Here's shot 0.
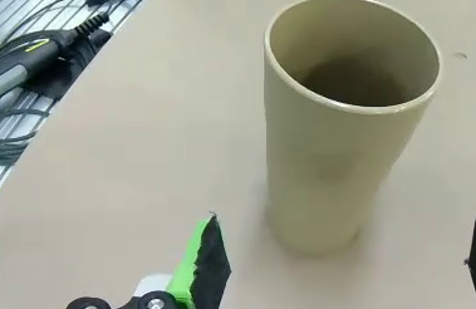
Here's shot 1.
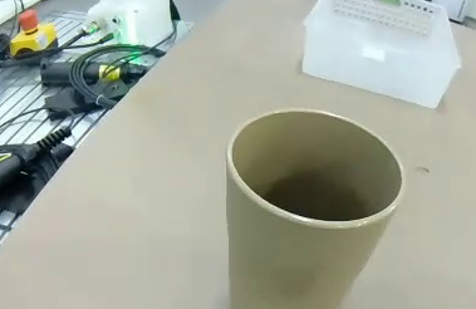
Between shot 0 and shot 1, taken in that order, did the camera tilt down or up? up
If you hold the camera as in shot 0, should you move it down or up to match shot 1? up
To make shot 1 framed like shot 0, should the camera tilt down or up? down
